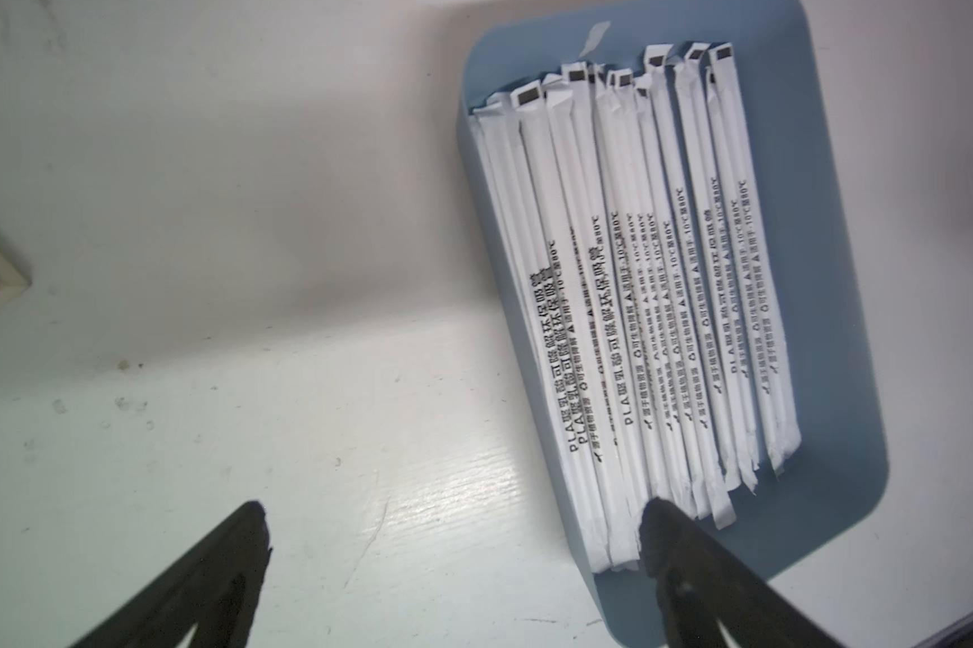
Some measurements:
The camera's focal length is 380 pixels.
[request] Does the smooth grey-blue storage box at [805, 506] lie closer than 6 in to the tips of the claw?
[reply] no
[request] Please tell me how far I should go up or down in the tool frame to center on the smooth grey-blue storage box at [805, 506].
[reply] down: 4.2 in
